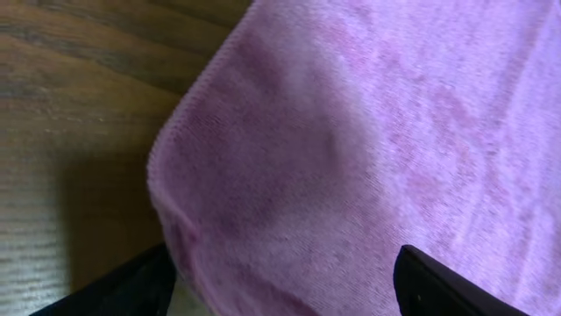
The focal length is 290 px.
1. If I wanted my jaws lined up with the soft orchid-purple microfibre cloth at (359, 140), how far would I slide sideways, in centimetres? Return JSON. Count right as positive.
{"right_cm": 4.1}
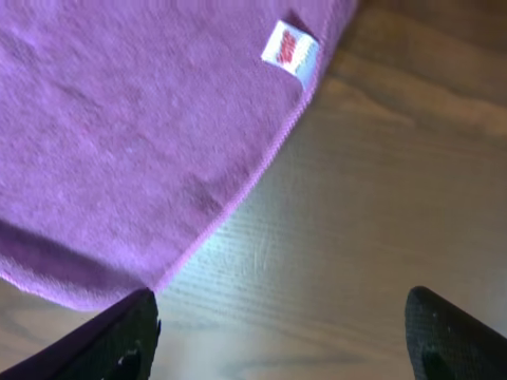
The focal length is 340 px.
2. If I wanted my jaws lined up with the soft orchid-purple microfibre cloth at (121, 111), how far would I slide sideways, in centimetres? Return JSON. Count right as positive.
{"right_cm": -9.1}
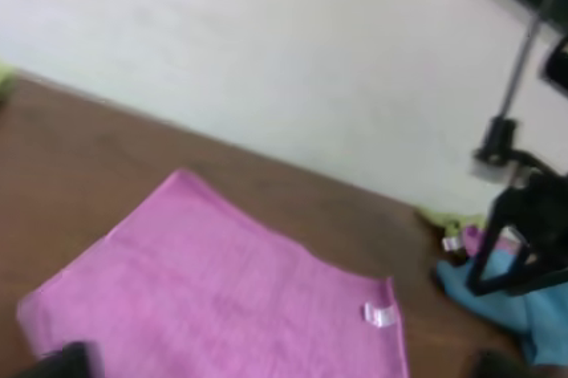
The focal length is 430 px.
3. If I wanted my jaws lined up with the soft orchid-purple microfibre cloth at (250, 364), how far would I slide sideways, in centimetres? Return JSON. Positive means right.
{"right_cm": -2.2}
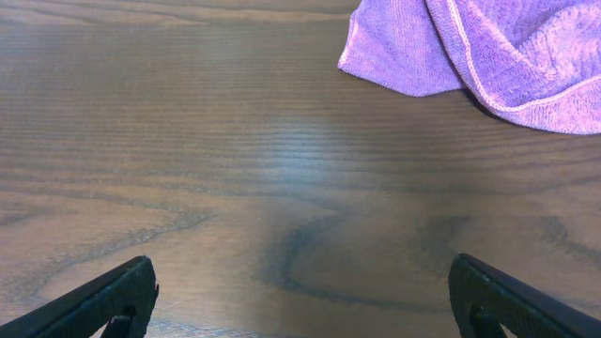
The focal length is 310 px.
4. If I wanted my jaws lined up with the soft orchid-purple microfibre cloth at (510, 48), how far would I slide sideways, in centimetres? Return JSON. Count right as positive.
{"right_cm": 13.8}
